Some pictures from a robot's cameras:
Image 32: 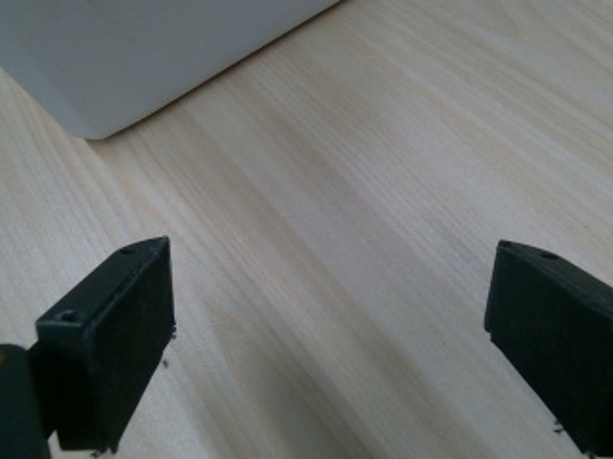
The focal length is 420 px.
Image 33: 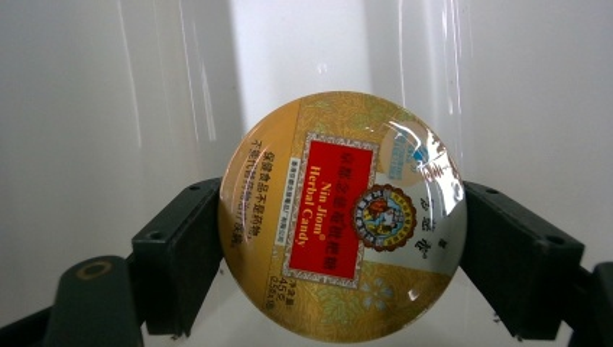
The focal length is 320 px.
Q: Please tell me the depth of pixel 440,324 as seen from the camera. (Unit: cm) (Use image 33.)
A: 19.5 cm
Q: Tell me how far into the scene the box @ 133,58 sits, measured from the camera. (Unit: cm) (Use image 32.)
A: 13.9 cm
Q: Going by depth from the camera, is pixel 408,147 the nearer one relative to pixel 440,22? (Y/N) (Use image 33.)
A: Y
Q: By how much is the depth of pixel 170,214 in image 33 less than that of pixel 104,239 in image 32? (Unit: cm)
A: 7.4 cm
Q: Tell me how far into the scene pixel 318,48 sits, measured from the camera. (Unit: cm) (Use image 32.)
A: 18.2 cm
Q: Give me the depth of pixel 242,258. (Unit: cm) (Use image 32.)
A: 14.6 cm
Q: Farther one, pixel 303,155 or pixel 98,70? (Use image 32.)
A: Pixel 303,155
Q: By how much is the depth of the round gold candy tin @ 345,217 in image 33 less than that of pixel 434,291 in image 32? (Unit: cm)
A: 5.9 cm
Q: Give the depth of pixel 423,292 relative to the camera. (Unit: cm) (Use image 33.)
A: 8.1 cm
